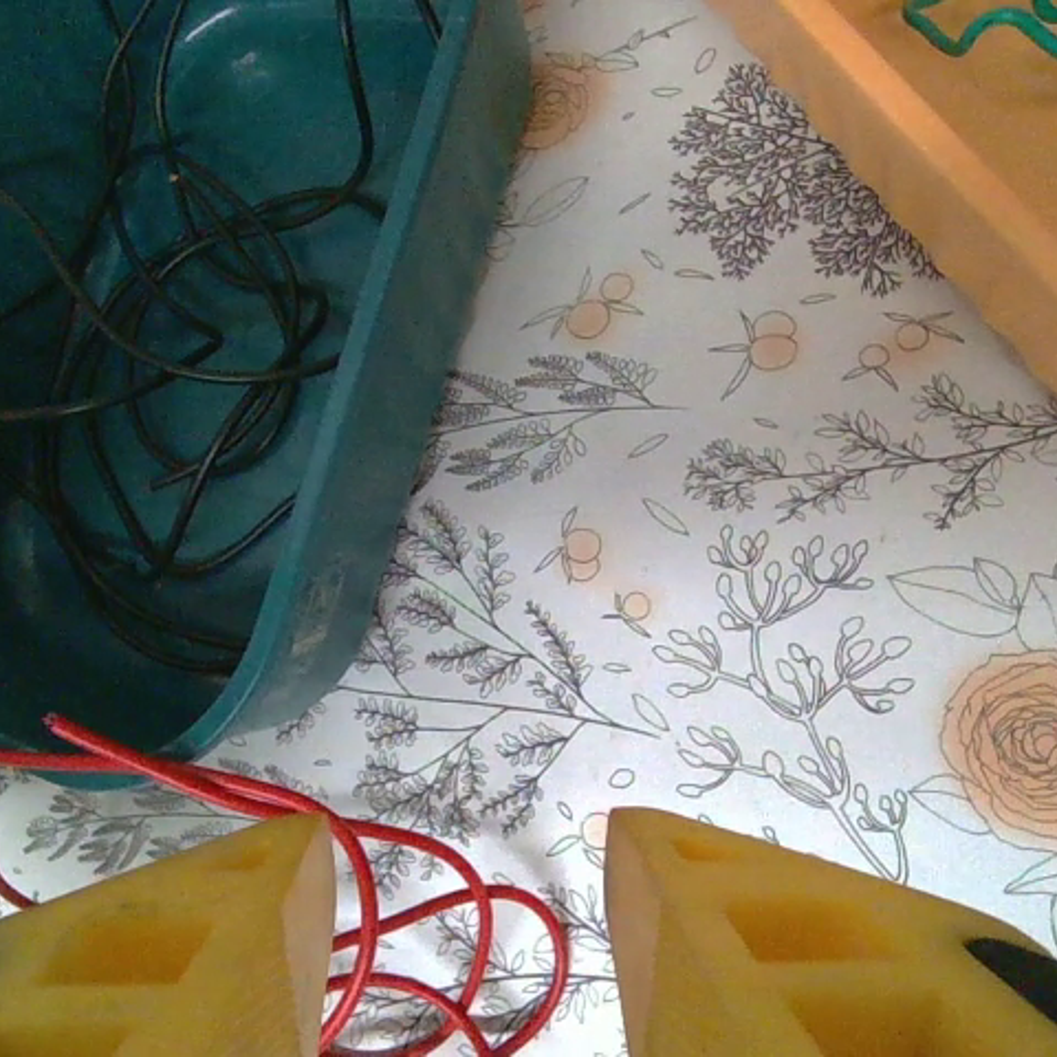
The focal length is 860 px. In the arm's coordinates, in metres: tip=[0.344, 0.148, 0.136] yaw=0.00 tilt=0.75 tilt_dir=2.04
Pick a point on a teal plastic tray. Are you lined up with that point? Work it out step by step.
Teal plastic tray: pixel (388, 419)
Going straight down, the gripper lands at: (665, 777)
Offset right in the image: about -0.049 m
Offset up in the image: about 0.082 m
Image right, in the arm's axes = (cos(yaw), sin(yaw)) = (cos(0.00), sin(0.00)) = (1.000, 0.000)
Image up, in the arm's axes = (-sin(yaw), cos(yaw)) = (0.000, 1.000)
Move = offset right * image right + offset up * image up = -0.049 * (1.000, 0.000) + 0.082 * (0.000, 1.000) = (-0.049, 0.082) m
Goal = tip + move = (0.344, 0.148) + (-0.049, 0.082) = (0.295, 0.230) m
Distance to move = sqrt((-0.049)^2 + 0.082^2) = 0.096 m
Lined up (within 0.02 m)? 0.096 >= 0.02, so no
